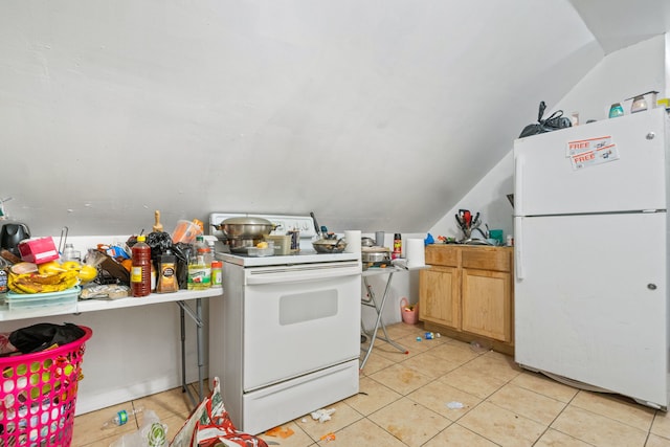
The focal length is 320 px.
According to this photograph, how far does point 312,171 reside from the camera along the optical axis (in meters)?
2.14

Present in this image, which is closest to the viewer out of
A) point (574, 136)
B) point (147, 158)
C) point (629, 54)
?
point (147, 158)

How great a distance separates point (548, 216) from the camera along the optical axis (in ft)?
6.89

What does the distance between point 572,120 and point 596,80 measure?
0.81 m

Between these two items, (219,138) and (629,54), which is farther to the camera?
(629,54)

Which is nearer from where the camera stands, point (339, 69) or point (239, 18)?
point (239, 18)

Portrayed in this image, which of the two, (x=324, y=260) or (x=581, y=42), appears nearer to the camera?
(x=324, y=260)

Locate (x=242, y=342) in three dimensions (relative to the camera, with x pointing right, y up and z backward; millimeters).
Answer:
(-434, -560, -1506)

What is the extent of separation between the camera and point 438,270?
3.00 meters

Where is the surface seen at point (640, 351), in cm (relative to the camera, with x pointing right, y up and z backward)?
(166, -70, -175)

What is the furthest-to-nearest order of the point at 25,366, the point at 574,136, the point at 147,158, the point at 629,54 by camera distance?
1. the point at 629,54
2. the point at 574,136
3. the point at 147,158
4. the point at 25,366

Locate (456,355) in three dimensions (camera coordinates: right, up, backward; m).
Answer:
(0.96, -1.04, -2.54)

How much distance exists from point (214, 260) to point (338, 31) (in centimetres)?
133

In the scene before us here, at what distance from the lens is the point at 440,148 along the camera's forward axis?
253cm

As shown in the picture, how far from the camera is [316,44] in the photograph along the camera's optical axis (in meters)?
1.53

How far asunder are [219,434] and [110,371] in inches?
39.6

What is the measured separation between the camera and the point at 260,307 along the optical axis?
1.53 metres

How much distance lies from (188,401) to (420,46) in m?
2.38

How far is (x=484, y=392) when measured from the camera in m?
1.97

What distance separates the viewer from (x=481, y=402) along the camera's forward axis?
185 centimetres

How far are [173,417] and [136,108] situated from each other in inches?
61.0

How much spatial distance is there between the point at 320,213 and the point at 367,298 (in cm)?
110

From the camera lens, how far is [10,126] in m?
1.25
